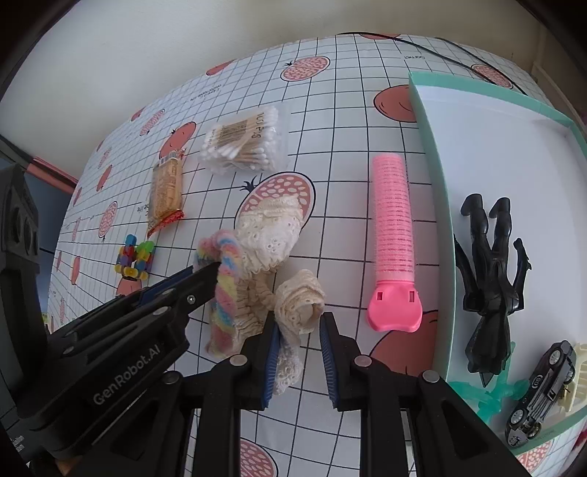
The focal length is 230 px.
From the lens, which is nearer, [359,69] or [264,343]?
[264,343]

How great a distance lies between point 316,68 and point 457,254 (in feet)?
0.878

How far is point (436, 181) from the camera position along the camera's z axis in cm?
11.9

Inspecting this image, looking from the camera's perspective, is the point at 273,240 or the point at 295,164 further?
the point at 295,164

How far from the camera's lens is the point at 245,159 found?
165 millimetres

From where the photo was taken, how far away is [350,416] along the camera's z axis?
0.380ft

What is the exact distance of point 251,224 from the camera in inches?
4.98

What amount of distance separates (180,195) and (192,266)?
0.099 meters

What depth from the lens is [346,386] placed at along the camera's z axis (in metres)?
0.065

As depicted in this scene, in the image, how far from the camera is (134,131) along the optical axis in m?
0.356

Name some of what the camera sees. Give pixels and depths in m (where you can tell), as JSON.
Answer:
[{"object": "pink roller", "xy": [393, 235], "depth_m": 0.112}, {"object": "toy car", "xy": [539, 393]}, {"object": "teal tray", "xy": [437, 206], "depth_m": 0.124}]

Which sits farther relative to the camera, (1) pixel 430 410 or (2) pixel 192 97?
(2) pixel 192 97

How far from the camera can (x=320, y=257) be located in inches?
5.86

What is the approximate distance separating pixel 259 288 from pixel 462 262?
119 mm

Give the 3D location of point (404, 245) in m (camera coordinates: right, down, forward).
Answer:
(0.056, -0.007, 0.109)

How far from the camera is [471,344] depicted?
9.1cm

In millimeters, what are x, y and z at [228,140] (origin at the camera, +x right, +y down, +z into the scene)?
(-59, -100, 167)

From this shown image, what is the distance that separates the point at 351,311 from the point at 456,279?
0.232 ft
